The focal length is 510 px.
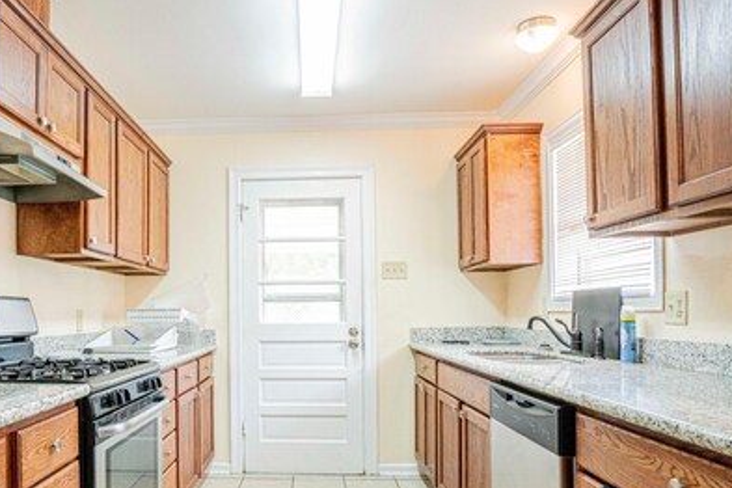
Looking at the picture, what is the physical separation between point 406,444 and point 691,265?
6.89ft

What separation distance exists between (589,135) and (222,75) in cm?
192

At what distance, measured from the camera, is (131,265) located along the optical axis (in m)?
2.85

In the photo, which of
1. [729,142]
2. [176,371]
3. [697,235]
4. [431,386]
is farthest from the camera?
[431,386]

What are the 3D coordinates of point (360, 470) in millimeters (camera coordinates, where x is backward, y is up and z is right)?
(-3426, -1563, -50)

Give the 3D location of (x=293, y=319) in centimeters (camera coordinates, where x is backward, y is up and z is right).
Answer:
(-355, -54, -53)

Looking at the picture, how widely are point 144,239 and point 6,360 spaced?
1232 millimetres

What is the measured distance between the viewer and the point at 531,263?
3.21 m

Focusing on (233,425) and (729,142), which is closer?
(729,142)

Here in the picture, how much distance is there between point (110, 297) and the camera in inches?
125

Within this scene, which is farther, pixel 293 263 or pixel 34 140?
pixel 293 263

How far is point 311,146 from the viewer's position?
3719mm

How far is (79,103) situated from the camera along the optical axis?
221 cm

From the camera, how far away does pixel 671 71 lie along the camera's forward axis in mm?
1708

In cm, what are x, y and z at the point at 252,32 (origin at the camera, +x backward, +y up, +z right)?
(-257, 101, -57)

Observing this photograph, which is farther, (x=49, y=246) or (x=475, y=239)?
(x=475, y=239)

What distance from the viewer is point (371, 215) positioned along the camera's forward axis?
3680mm

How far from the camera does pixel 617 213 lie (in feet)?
6.38

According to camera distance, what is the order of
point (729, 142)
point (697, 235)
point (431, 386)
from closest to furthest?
point (729, 142) < point (697, 235) < point (431, 386)

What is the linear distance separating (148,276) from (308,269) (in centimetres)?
114

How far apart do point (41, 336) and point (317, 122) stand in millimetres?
2295

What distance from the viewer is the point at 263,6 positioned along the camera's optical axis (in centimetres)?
238

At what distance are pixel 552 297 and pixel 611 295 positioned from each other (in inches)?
27.2
